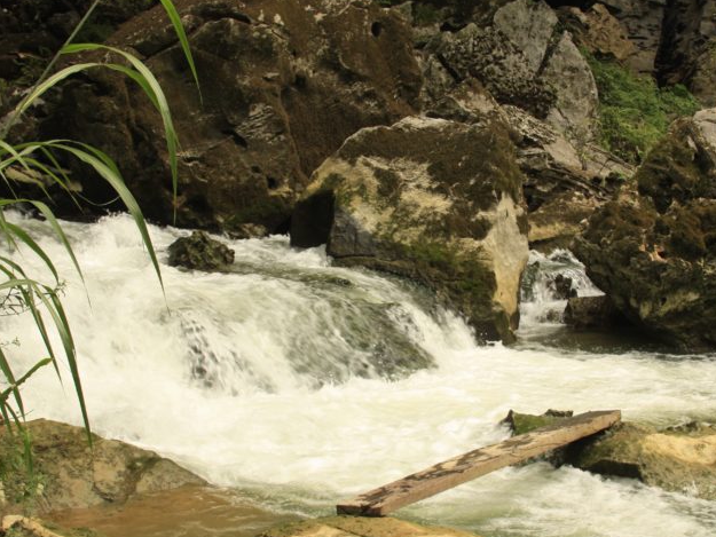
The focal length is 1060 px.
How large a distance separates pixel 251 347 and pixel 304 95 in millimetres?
5419

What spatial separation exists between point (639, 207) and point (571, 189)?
3.79 meters

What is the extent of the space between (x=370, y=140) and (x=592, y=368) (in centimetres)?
340

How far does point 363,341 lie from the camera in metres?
8.50

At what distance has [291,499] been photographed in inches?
205

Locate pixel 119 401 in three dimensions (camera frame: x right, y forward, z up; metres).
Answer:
(-1.53, 6.83, -0.85)

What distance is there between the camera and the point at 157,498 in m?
5.15

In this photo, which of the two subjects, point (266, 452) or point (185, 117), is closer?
point (266, 452)

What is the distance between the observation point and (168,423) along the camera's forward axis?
6.61 meters

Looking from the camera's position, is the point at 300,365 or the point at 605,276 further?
the point at 605,276

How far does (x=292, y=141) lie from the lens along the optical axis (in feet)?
39.9

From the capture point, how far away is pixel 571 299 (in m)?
10.9

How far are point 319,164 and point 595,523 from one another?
8.35 m

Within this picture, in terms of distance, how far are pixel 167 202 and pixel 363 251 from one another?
8.56 feet

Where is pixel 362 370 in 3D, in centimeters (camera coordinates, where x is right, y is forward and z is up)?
(4, 819, -79)

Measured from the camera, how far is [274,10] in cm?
1243

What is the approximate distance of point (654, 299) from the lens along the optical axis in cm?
948

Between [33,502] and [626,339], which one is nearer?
[33,502]

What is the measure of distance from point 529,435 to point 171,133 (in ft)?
12.7

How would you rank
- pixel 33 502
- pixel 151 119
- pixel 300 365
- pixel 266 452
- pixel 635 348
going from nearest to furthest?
pixel 33 502
pixel 266 452
pixel 300 365
pixel 635 348
pixel 151 119

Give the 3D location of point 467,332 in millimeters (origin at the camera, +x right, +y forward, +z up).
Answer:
(990, 9476, -578)

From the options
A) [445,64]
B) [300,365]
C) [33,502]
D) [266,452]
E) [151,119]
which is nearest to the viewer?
[33,502]

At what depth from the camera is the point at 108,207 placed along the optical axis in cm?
1089
